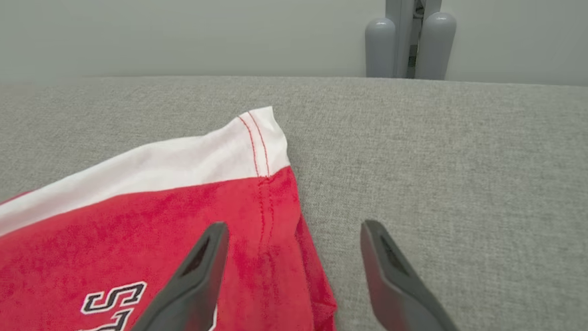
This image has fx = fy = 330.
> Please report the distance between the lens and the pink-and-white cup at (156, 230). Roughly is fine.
Not found.
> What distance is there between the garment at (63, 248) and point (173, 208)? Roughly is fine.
Approximately 5 centimetres.
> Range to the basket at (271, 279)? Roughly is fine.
No basket in this image.
